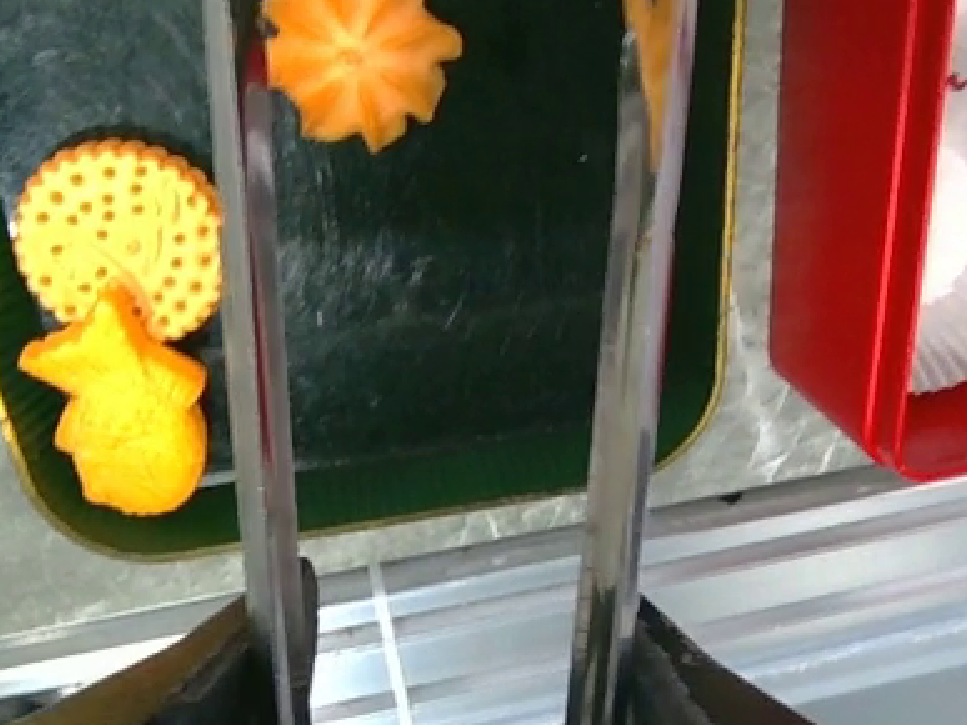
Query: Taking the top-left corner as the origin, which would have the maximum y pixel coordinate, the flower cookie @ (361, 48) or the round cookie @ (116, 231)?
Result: the round cookie
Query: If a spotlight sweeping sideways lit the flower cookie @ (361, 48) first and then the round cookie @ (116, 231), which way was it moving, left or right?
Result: left
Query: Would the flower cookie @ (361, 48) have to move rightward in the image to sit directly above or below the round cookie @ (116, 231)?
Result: no
